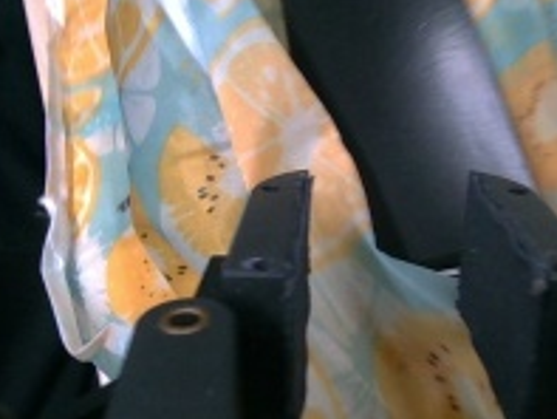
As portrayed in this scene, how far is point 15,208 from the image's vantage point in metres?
0.29

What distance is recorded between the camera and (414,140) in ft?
0.47

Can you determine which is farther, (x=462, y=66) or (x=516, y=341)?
(x=462, y=66)

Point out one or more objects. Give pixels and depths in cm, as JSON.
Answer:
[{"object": "box", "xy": [394, 49], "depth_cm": 15.6}]

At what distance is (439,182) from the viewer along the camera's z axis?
0.14 meters

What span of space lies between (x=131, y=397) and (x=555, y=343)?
5.0 cm

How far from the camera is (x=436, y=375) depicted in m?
0.13

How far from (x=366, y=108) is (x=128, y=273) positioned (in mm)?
81

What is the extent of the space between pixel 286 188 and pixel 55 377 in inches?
8.25

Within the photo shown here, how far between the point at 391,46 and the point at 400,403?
8.7 cm

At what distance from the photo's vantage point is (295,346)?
78mm

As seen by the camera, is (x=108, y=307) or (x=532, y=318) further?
(x=108, y=307)

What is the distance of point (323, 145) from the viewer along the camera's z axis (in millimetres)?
134

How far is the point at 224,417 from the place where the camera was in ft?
0.19

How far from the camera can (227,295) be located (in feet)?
0.25

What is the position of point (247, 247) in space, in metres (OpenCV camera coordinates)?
(-0.004, 0.005, 0.080)

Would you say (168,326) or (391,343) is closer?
(168,326)

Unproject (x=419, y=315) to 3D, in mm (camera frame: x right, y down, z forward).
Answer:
(32, 24, 136)
